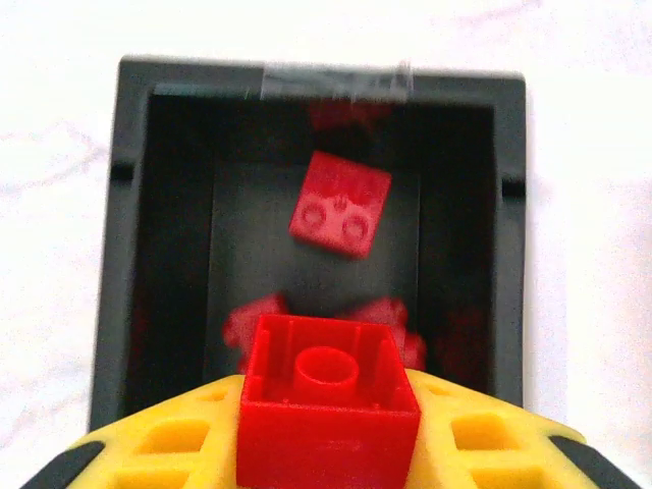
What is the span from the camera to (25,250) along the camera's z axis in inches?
7.41

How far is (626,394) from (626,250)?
69 millimetres

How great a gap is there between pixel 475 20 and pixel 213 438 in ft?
0.721

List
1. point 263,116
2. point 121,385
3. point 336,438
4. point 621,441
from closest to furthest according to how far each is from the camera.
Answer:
point 336,438, point 121,385, point 263,116, point 621,441

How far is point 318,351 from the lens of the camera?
7.8cm

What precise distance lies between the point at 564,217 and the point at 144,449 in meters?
0.201

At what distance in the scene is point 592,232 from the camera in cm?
19.3

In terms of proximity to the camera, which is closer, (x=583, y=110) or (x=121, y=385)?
(x=121, y=385)

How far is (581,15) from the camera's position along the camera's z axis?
0.201 m

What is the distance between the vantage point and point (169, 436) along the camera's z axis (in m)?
0.071

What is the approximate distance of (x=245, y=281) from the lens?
186 millimetres

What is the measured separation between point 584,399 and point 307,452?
0.592ft

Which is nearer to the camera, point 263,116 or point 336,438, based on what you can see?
point 336,438

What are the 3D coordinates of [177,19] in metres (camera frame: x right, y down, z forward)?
(-0.071, -0.112, 0.197)

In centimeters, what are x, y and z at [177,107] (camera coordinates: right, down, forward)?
(-4.4, -4.2, 12.2)

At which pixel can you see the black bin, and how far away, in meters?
(168, 204), 0.134 meters

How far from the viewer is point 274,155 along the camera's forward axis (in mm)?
172

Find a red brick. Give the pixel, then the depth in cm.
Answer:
(328,392), 7.0 cm

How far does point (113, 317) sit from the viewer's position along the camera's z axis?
0.110m
